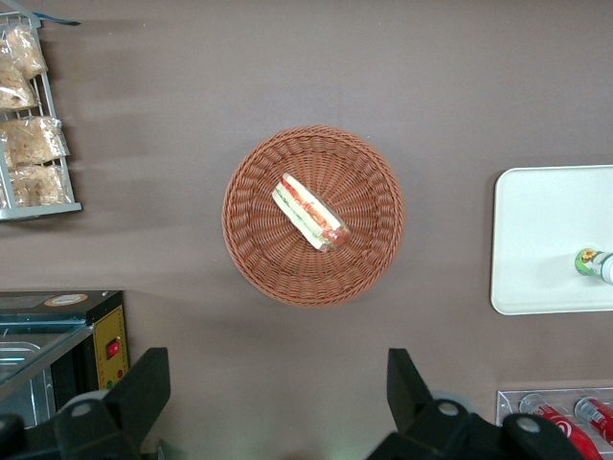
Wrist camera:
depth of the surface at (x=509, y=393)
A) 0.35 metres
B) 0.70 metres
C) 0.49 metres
B)
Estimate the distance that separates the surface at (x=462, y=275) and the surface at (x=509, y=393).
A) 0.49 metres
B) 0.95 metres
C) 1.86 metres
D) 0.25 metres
D)
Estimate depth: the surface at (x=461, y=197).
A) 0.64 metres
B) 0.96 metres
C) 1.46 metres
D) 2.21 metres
A)
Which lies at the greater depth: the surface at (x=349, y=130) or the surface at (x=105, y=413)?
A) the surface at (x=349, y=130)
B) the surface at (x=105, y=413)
A)
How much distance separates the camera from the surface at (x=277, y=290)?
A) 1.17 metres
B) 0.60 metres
B)
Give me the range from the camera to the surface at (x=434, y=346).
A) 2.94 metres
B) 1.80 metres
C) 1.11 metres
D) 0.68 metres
D)
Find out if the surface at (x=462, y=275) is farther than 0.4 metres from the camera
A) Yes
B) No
A)
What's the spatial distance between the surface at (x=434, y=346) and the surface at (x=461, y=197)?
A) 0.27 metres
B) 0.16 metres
A)
